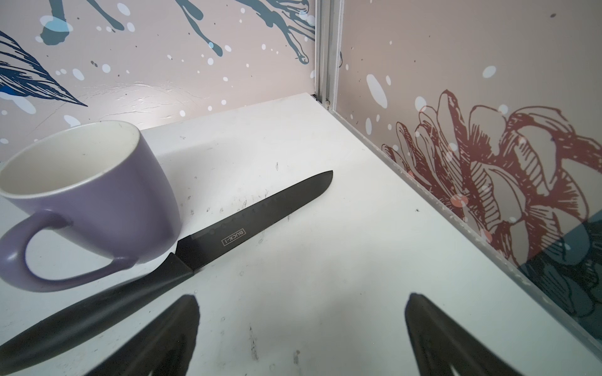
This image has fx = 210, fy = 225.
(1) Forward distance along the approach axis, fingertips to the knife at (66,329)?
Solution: Roughly 1.3 in.
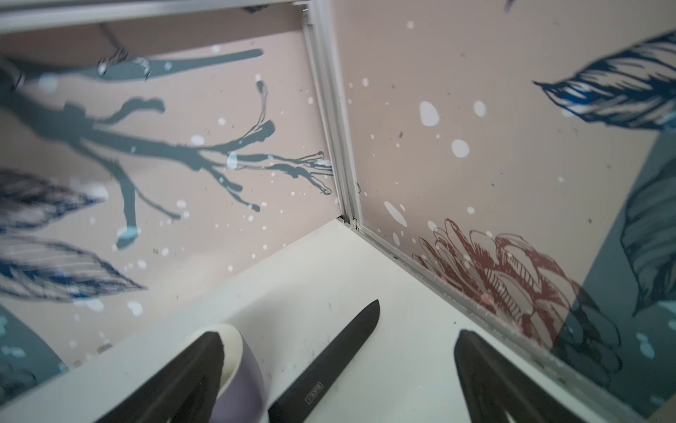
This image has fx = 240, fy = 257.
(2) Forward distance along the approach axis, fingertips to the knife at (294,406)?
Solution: Roughly 3.5 in.
